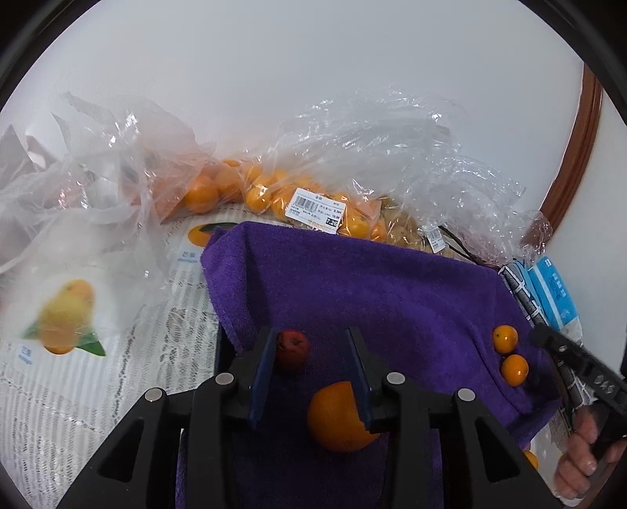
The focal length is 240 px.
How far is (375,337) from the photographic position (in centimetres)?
17.3

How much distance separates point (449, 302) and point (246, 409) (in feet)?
0.774

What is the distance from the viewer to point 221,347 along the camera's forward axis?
10.7cm

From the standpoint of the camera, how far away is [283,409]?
4.68 inches

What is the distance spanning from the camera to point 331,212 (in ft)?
0.818

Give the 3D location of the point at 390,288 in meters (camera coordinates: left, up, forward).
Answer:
(-0.076, -0.016, 0.217)

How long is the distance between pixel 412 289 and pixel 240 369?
0.634ft

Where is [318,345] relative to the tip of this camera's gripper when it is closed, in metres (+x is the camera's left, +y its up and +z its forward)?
(-0.006, -0.015, 0.025)

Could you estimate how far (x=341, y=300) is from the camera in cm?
19.2

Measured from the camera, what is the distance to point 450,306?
220 mm

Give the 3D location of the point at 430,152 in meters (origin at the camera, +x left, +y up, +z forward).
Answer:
(-0.182, 0.178, 0.294)

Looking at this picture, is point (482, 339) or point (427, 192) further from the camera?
point (427, 192)

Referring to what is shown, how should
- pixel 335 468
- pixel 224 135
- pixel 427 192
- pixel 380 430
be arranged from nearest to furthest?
pixel 380 430
pixel 335 468
pixel 224 135
pixel 427 192

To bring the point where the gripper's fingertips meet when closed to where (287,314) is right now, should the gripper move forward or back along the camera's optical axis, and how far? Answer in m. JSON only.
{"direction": "forward", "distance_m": 0.037}

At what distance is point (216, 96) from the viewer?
0.228m

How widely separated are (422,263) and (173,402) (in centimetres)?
23.3

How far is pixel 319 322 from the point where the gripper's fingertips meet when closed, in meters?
0.041

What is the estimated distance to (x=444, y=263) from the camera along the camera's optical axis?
231 mm

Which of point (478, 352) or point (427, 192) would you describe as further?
point (427, 192)

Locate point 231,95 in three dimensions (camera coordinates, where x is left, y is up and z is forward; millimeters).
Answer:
(98, 222, 232)

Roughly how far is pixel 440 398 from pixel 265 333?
0.259ft

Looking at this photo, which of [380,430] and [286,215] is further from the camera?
[286,215]

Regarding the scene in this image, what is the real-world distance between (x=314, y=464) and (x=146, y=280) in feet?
0.557

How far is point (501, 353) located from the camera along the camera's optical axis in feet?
0.597

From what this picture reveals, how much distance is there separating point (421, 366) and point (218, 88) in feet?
1.216

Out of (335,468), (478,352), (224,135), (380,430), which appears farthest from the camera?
(224,135)

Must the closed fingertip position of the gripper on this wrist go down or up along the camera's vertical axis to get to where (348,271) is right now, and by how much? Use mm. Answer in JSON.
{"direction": "up", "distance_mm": 35}
